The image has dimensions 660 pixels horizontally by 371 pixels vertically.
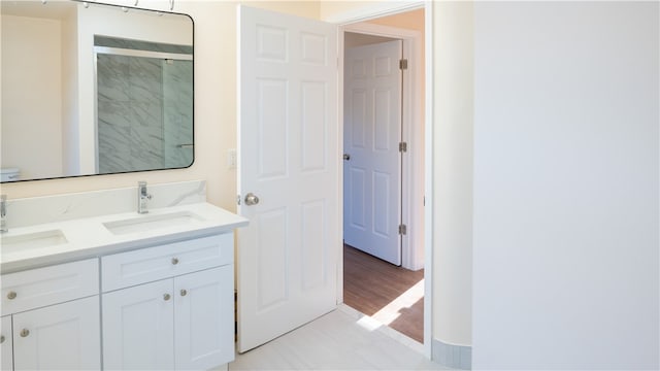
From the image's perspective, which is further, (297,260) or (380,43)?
(380,43)

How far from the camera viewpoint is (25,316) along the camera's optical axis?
5.49 ft

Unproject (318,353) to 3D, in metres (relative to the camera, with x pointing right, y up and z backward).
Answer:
(-0.07, -0.93, -2.59)

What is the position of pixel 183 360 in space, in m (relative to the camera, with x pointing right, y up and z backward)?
(-0.66, -0.78, -2.10)

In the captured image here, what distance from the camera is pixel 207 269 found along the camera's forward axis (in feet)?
7.04

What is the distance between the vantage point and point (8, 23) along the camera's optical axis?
6.49 ft

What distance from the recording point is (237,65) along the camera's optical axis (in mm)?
2441

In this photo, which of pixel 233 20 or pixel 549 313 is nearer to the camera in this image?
pixel 549 313

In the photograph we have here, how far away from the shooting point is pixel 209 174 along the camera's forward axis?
8.75 feet

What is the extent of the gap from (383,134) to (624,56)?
118 inches

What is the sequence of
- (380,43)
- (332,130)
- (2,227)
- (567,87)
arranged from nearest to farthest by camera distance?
(567,87) → (2,227) → (332,130) → (380,43)

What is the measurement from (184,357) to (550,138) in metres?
1.75

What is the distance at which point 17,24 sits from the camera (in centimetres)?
200

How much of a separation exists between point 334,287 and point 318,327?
32 cm

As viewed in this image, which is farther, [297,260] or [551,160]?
[297,260]

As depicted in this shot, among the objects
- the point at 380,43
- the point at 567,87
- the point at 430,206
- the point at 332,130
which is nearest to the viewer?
the point at 567,87

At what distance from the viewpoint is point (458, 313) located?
2.44 metres

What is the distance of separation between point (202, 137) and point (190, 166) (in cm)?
18

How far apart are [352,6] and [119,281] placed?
6.66 feet

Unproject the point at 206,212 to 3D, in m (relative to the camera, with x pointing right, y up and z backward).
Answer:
(-0.63, -0.14, -2.40)

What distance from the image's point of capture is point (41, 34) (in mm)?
2055

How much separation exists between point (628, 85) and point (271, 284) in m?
2.08

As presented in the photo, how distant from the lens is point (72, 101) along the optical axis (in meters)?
2.17
